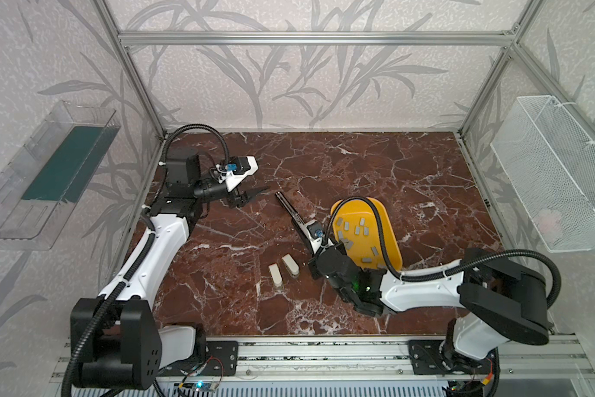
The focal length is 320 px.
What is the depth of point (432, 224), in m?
0.990
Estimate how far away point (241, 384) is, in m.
0.729
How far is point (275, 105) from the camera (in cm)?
119.6
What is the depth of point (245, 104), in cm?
118.4
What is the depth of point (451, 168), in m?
1.132
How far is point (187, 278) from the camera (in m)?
0.880
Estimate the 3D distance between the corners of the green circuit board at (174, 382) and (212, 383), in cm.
8.4
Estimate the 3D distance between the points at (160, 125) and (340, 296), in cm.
93.2
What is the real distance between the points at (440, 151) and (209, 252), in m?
0.883
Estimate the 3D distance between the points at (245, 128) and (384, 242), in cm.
78.9
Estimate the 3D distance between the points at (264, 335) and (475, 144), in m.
1.014
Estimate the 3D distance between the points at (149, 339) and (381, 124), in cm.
106.1
